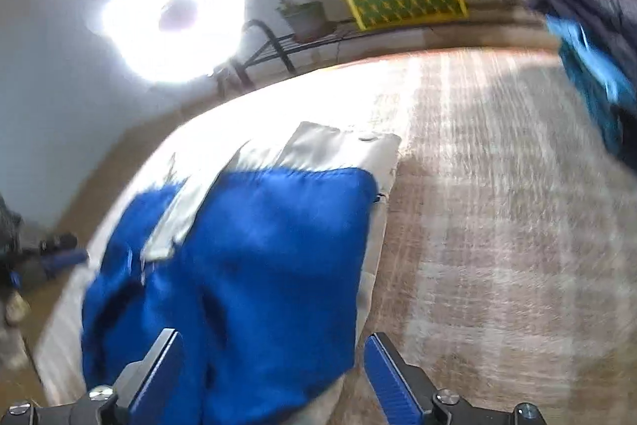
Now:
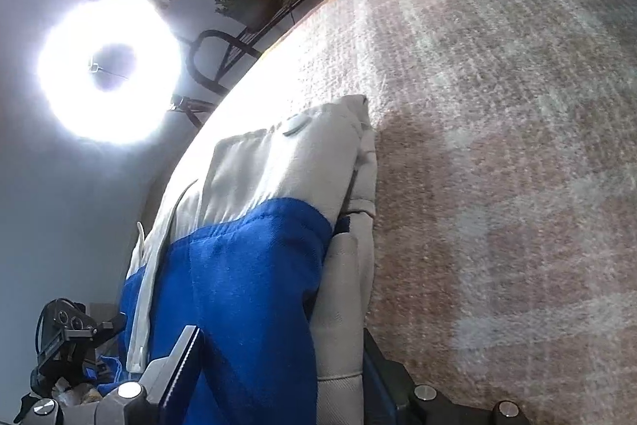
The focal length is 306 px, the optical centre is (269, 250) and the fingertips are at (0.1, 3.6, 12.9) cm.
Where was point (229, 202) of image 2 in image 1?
[307, 160]
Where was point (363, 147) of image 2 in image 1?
[393, 165]
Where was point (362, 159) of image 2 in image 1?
[391, 171]
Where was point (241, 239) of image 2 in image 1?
[329, 181]
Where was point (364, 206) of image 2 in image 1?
[386, 195]
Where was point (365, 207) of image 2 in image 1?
[386, 195]
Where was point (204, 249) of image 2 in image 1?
[285, 180]
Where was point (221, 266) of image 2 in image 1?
[306, 192]
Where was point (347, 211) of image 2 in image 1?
[380, 193]
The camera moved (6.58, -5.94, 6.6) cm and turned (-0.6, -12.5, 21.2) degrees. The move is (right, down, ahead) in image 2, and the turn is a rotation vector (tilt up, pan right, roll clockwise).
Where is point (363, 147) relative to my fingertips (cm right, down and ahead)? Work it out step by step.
In image 1: (393, 165)
Lens distortion: too large to triangulate
Depth ~ 12.6 cm
Right of the camera ~ 4.2 cm
Down from the camera ~ -4.6 cm
From the fingertips = (right, down, depth) - fingertips = (4.2, -4.6, 12.6) - (0.1, 3.6, 12.9) = (4.1, -8.2, -0.3) cm
Between the fingers? no
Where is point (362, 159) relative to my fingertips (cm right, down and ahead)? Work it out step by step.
In image 1: (391, 171)
Lens distortion: too large to triangulate
Depth ~ 12.4 cm
Right of the camera ~ 4.0 cm
Down from the camera ~ -4.0 cm
From the fingertips = (right, down, depth) - fingertips = (4.0, -4.0, 12.4) - (0.1, 3.6, 12.9) = (3.9, -7.6, -0.5) cm
Between the fingers? no
